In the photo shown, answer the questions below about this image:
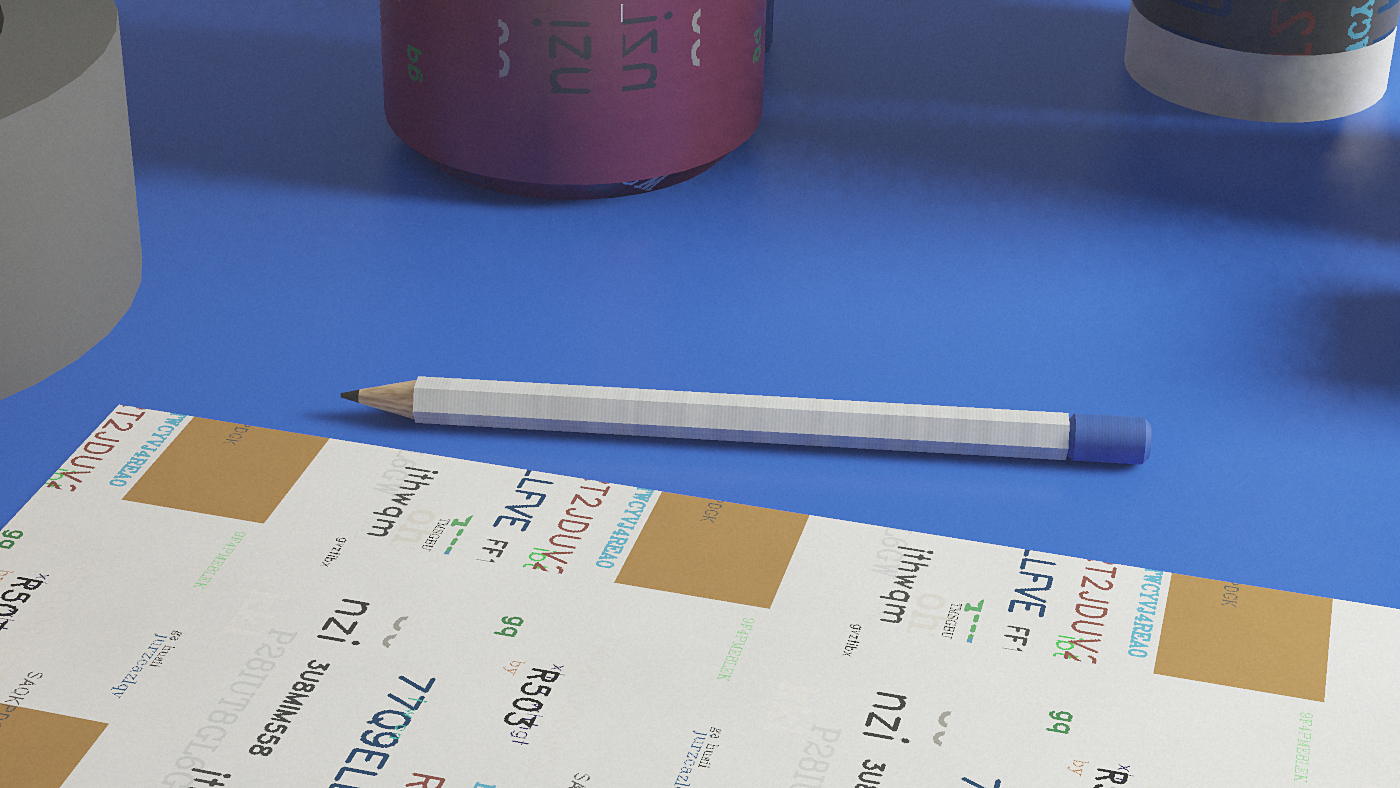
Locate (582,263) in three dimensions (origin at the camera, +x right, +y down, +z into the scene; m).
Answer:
(-0.022, -0.024, 0.462)

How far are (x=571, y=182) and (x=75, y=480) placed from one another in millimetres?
124

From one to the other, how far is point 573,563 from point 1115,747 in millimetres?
86

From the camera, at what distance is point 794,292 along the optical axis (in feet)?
1.490

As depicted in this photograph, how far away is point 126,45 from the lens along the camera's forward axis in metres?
0.548

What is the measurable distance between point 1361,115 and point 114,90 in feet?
0.851

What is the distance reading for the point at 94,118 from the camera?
0.419 m

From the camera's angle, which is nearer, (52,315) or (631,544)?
(631,544)

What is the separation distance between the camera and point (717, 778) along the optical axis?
1.092 feet

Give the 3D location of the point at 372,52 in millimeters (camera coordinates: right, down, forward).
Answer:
(-71, -74, 548)

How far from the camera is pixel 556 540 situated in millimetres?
382

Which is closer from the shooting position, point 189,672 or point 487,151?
point 189,672

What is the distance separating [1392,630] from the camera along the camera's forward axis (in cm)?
36.6

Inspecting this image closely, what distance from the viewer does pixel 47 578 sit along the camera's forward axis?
0.370 metres

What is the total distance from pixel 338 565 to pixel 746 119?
0.515 feet

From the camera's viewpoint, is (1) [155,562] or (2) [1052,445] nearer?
(1) [155,562]

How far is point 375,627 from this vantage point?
361 mm
